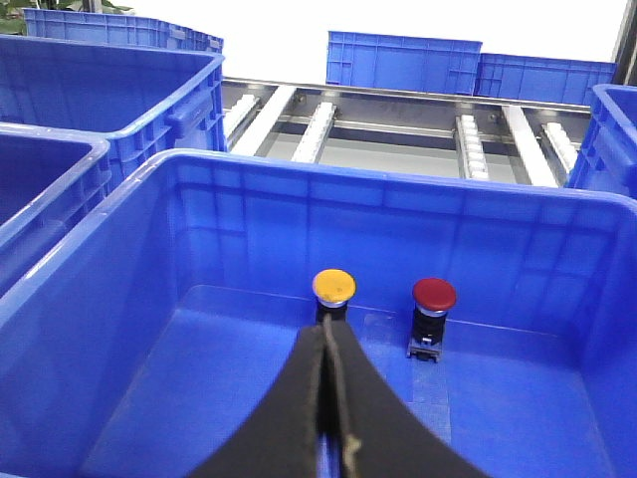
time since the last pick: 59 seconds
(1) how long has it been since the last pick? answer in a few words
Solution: 59 seconds
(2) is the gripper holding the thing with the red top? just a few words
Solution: no, it's off to the side
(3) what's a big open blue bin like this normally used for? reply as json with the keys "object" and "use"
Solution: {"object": "blue bin", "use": "storing or carrying items"}
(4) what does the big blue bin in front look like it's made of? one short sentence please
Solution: it looks like it's made of plastic.
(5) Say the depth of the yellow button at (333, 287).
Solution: Approx. 16.6 inches
